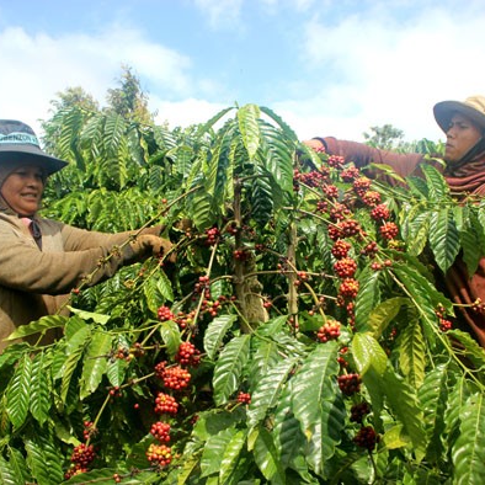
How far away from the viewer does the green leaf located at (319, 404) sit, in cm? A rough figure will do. 93 cm
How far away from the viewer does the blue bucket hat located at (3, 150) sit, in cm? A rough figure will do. 173 cm
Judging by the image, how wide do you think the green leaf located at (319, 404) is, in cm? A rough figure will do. 8 cm
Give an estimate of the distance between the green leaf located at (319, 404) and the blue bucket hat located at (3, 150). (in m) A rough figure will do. 1.24 m
